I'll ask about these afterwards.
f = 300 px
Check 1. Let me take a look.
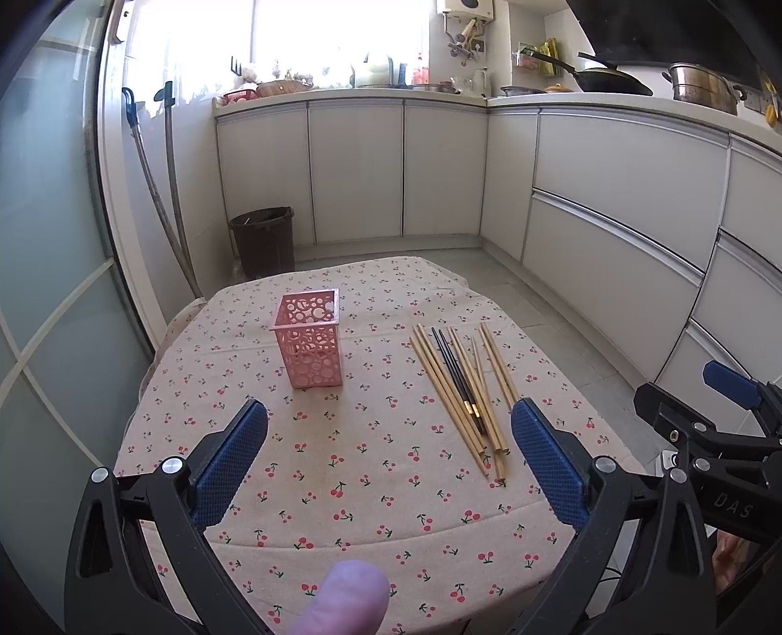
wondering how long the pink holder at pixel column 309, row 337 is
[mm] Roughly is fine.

124 millimeters

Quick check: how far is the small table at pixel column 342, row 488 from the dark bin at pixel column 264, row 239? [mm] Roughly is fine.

947 millimeters

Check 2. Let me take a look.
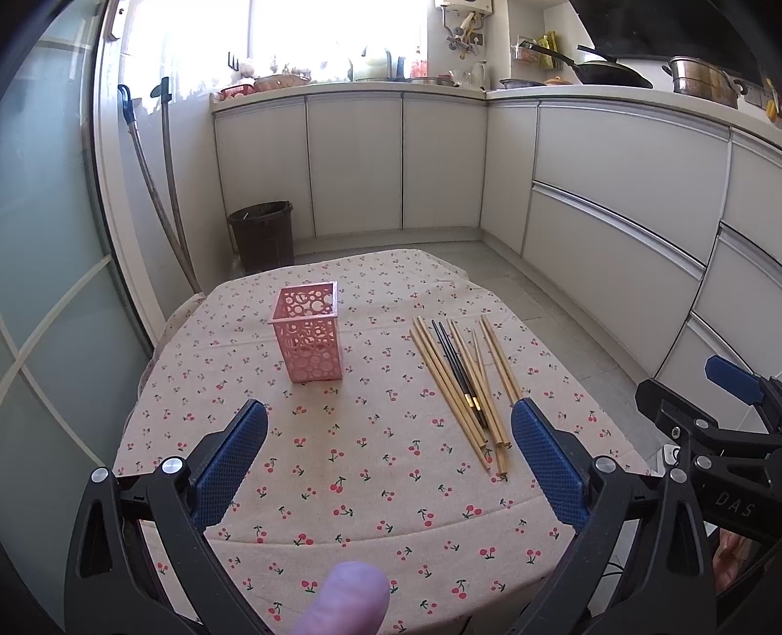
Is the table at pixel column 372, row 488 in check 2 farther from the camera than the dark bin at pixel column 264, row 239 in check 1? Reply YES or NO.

NO

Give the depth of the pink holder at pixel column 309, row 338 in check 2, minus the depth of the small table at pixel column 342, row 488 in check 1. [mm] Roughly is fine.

74 millimeters

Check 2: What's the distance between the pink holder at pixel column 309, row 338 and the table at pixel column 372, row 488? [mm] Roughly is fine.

175 millimeters

